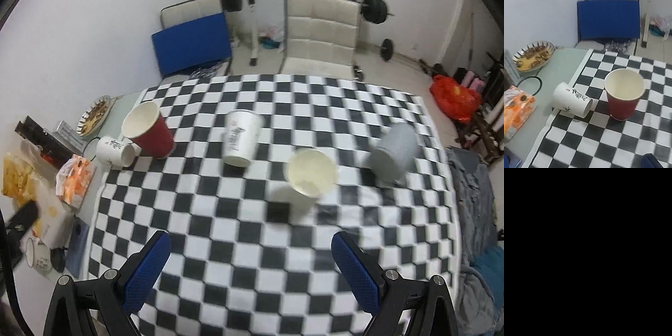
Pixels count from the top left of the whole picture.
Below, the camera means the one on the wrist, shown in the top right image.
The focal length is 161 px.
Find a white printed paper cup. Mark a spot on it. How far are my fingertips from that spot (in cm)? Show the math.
Where the fingertips would meet: pixel (572, 149), depth ≈ 13.1 cm
White printed paper cup: pixel (572, 100), depth ≈ 38.9 cm
Ahead = object depth - fingertip depth = 38.9 - 13.1 = 25.8 cm
Right of the fingertips ≈ -0.1 cm
Down from the fingertips ≈ -5.2 cm
Straight-line distance = √(ahead² + right² + down²) = √(25.8² + (-0.1)² + (-5.2)²) = 26.3 cm
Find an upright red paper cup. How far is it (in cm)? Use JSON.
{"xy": [623, 93], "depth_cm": 34.1}
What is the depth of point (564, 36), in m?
0.962
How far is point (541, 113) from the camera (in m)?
0.460
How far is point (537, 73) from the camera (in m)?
0.561
